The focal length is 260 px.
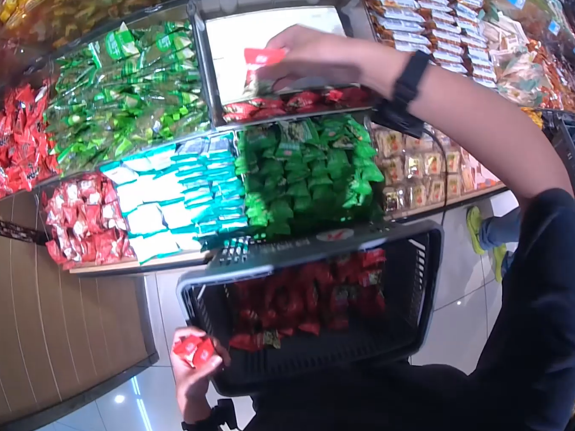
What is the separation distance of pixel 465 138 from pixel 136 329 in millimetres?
1261

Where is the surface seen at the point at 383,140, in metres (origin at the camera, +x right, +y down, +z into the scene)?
(0.225, -0.166, 0.555)

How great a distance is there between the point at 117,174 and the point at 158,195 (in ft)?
0.35

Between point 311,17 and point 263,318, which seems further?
point 263,318

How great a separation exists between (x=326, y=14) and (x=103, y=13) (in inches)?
16.76

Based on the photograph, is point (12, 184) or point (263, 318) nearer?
point (12, 184)

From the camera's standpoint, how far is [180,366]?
36.1 cm

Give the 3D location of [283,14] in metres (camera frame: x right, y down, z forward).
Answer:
(0.011, -0.397, 0.409)

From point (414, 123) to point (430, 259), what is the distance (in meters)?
0.30

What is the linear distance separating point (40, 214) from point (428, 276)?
0.98 m

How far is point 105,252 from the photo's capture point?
54.2 centimetres

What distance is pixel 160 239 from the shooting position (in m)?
0.54

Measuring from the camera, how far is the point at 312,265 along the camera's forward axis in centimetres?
62.6

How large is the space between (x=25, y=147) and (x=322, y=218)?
661 millimetres

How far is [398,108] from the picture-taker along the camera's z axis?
261 millimetres

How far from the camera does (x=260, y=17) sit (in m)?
0.40

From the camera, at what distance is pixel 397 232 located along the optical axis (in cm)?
43.2

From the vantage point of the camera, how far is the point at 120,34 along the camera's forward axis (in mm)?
287

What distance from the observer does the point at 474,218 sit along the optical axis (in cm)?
130.5

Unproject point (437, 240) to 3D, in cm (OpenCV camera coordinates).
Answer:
(28.6, 4.8, 43.4)
